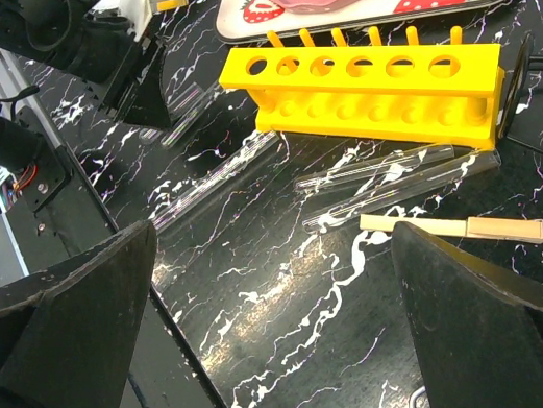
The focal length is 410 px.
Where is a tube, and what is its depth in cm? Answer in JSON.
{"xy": [475, 162], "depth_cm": 34.8}
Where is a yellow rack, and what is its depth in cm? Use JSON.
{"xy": [413, 91], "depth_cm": 30.0}
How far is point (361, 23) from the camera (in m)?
0.434
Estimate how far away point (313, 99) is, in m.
0.419
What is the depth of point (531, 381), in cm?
6.8
